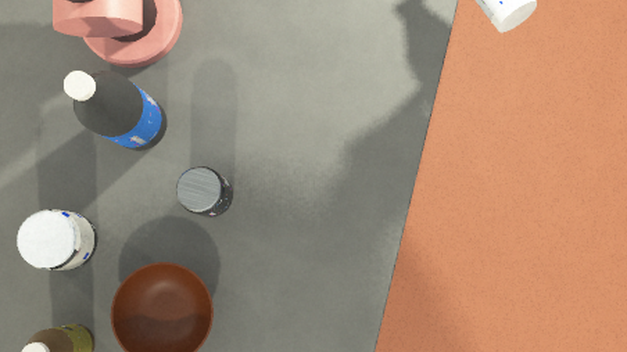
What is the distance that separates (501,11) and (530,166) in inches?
33.63

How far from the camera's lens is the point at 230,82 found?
1.371 metres

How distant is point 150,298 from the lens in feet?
4.415

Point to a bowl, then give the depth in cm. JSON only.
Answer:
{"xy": [161, 313], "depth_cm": 134.4}

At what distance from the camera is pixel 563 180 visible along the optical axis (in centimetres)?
194.1

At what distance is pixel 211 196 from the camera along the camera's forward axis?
49.03 inches

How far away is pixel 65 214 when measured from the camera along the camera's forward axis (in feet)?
4.187

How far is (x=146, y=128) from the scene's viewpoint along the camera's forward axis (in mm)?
1267

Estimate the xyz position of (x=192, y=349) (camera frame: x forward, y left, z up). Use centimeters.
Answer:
(130.5, 15.7, -22.6)

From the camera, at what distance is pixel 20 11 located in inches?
54.90

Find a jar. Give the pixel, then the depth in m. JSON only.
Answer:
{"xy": [204, 191], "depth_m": 1.246}

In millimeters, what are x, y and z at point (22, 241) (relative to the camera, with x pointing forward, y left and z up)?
(1257, 362, -82)

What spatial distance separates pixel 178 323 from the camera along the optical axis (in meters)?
1.342

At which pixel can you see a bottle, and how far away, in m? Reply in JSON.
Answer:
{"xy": [58, 348], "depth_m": 1.218}
